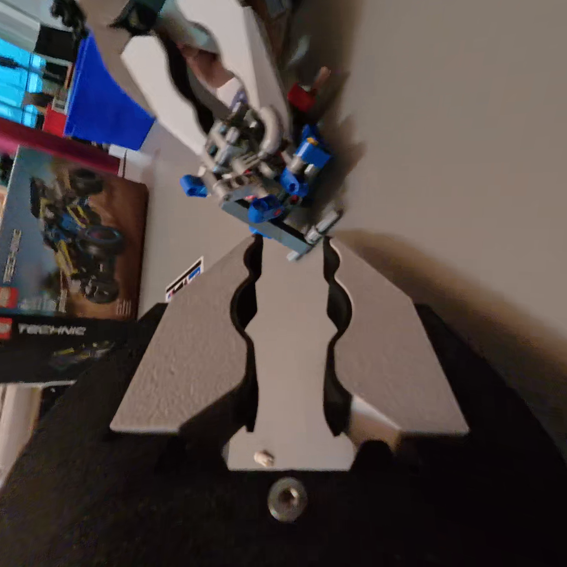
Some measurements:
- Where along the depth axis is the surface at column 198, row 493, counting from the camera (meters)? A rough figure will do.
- The distance from the camera to the surface at column 198, row 493 is 0.05 meters.
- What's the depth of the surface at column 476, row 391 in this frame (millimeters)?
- The surface at column 476, row 391 lies at roughly 71 millimeters from the camera.
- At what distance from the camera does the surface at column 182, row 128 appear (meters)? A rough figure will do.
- Along the camera's viewing axis, the surface at column 182, row 128 is 0.18 meters out.
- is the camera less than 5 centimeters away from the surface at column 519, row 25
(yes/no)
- No.
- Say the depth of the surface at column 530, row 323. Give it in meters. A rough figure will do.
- The surface at column 530, row 323 sits 0.10 meters from the camera.
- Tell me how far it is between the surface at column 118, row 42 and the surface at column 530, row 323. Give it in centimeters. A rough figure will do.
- The distance separating the surface at column 118, row 42 and the surface at column 530, row 323 is roughly 24 centimeters.
